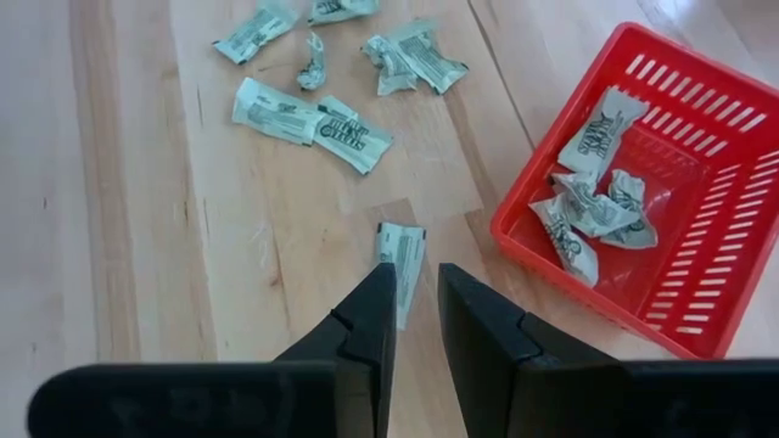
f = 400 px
Prompt: how far left-right is the single flat packet relative to the hand
Report lengths in millimetres.
Response: Left by 4 millimetres.

Prompt: What distance lies between the red bin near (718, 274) and the tips of the gripper?
A) 80 millimetres
B) 380 millimetres
C) 174 millimetres
Response: C)

Prompt: How much does the wrist need to advance for the fingertips to be even with the single flat packet?
A) 38 millimetres
B) 68 millimetres
C) 120 millimetres
Response: C)

